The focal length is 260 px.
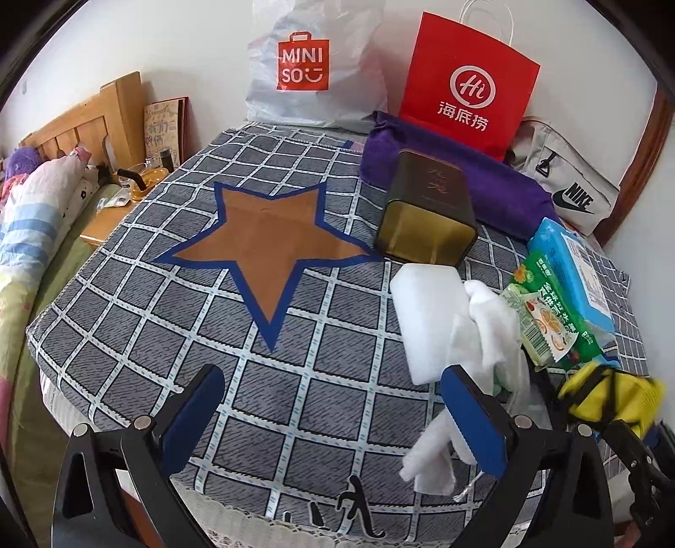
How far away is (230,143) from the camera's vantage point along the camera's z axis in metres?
0.314

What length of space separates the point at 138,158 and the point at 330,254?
76.9 cm

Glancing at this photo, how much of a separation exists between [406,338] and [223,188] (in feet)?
0.789

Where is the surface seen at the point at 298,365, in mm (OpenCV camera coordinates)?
(-23, 47, 162)

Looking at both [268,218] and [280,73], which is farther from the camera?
[280,73]

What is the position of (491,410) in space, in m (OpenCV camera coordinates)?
(0.055, 0.041, 0.071)

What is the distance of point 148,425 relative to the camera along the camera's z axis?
6.0 centimetres

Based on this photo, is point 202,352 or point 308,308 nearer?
point 202,352

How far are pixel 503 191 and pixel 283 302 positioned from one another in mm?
426

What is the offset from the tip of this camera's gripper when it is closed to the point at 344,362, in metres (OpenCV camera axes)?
(0.007, 0.011, 0.036)

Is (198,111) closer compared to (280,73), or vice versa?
(280,73)

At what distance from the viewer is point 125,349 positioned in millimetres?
139

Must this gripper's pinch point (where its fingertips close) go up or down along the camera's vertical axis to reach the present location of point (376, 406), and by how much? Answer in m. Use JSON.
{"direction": "down", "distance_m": 0.037}

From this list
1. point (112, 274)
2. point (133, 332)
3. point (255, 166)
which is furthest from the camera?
point (255, 166)

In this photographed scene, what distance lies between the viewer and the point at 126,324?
15.0cm

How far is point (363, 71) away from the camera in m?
0.279

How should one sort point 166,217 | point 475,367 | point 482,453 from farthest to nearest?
point 166,217, point 475,367, point 482,453

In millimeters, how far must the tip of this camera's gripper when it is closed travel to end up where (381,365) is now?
52

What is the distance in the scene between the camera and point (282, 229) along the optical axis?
22.8 cm

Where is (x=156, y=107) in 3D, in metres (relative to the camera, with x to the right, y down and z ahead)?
(-0.503, -0.527, 0.460)

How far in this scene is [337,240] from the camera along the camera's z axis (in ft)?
0.755

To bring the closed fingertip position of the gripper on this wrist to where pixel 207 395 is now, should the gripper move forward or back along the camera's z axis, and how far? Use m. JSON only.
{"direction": "back", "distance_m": 0.041}

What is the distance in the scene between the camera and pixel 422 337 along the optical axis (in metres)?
0.155

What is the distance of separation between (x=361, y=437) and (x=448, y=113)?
0.499 metres

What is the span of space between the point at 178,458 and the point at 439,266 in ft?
0.624

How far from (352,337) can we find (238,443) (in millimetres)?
103

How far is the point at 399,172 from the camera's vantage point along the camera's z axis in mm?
213
